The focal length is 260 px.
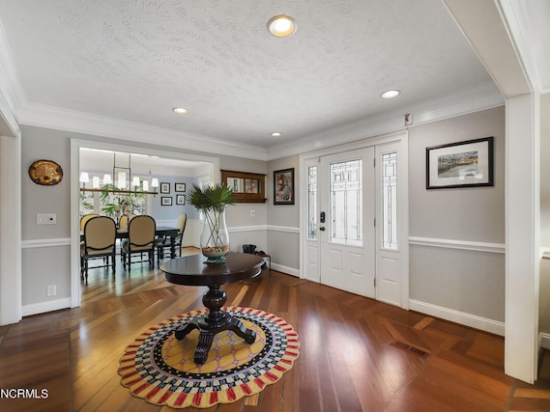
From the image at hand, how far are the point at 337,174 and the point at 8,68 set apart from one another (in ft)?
12.1

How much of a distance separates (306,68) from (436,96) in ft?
5.13

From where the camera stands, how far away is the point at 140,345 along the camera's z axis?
7.46 feet

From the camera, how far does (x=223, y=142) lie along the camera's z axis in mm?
4438

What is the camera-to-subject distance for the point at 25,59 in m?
1.99

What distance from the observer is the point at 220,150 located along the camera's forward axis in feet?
14.7

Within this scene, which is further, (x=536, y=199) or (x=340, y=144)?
(x=340, y=144)

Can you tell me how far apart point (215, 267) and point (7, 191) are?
2455 mm

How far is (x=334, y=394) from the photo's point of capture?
5.63 ft

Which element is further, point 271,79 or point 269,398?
point 271,79

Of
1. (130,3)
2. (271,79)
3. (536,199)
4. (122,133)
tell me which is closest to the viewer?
(130,3)

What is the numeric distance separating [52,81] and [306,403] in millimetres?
3371

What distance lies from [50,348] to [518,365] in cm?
374

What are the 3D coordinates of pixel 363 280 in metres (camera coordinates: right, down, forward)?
(1.22, 1.02, 3.57)

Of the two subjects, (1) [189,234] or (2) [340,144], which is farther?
(1) [189,234]

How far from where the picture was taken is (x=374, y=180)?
11.3ft

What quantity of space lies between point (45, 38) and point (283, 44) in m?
1.63

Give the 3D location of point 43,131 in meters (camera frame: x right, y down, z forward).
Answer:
(-2.71, -0.87, 2.97)

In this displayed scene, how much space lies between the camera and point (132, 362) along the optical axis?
2.03m

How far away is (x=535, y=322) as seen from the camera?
1835mm

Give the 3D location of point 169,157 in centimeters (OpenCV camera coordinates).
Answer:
(-163, -75, 396)

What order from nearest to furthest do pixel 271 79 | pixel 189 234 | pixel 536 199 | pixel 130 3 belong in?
pixel 130 3, pixel 536 199, pixel 271 79, pixel 189 234

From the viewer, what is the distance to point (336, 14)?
1.57m
